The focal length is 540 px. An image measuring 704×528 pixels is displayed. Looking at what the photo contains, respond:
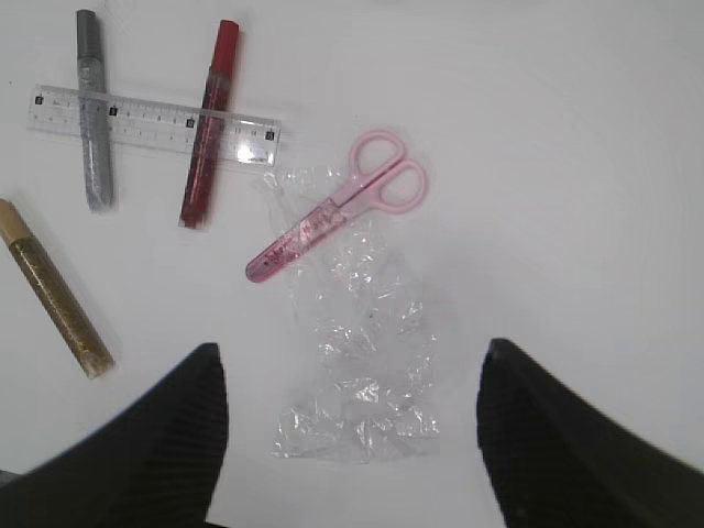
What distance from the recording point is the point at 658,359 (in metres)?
0.30

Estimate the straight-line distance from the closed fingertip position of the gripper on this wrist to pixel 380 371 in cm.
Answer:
20.0

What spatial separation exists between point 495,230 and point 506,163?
4.0cm

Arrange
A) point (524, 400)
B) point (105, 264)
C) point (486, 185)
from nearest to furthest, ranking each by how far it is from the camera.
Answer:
point (524, 400), point (486, 185), point (105, 264)

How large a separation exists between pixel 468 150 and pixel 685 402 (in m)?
0.18

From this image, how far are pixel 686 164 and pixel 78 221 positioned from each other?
365mm

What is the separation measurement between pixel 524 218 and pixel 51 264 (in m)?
0.29

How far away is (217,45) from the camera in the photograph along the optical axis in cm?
33.3

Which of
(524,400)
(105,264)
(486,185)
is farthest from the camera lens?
(105,264)

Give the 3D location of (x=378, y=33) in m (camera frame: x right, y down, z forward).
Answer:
(0.015, -0.129, 0.333)

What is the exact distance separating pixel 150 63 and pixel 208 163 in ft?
0.27

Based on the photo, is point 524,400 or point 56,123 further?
point 56,123

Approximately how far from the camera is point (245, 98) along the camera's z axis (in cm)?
34.0

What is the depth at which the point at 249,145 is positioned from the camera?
0.32 m

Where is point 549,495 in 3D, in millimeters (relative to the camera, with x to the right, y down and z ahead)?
(30, 38, 83)

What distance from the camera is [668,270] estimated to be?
301mm

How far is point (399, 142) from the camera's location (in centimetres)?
32.2

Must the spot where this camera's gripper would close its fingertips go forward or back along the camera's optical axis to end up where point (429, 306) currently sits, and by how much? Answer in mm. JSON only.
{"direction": "forward", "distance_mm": 194}

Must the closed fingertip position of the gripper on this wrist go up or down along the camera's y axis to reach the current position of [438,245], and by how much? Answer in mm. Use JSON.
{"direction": "up", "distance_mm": 24}

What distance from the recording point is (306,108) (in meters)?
0.33

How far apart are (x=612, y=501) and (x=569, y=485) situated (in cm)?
1.2

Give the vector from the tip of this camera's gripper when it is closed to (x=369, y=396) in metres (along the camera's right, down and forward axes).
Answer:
(0.010, 0.063, 0.193)

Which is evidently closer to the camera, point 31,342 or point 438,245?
point 438,245

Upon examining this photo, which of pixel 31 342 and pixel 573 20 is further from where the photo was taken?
pixel 31 342

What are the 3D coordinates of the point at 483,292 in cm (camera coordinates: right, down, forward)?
(7.4, 2.8, 31.2)

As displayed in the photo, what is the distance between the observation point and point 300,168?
331 mm

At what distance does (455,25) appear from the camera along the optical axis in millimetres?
327
